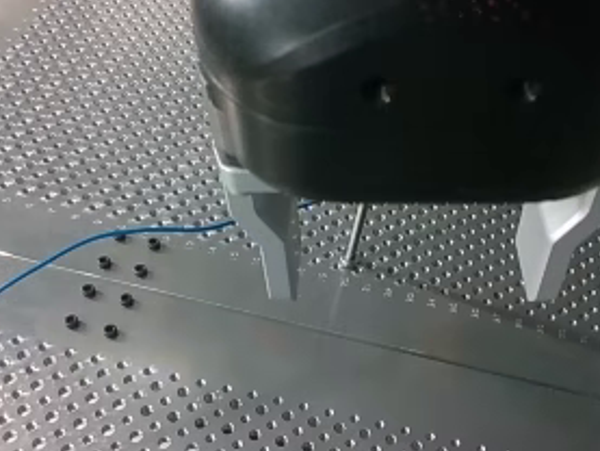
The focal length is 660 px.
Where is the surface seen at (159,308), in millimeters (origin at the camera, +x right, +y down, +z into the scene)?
(-113, 68, 542)

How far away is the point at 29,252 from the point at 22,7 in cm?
34.7

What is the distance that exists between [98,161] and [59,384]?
0.229 m

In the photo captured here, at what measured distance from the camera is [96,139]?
657 millimetres

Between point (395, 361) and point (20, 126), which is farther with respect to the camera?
point (20, 126)

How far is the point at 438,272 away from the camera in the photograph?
59.4 cm

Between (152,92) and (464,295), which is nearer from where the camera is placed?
(464,295)

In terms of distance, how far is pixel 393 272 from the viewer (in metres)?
0.591

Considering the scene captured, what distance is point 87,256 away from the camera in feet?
1.864

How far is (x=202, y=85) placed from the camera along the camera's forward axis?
727mm

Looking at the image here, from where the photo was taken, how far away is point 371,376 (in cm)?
51.9

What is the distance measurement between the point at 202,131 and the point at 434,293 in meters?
0.286

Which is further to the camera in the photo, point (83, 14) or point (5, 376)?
point (83, 14)

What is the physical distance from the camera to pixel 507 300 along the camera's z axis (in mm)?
581

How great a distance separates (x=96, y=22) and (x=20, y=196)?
0.263 meters

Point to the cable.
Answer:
[55, 256]

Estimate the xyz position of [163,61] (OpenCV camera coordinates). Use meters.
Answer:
(-0.147, -0.177, 0.744)

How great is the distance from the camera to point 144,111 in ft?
2.263
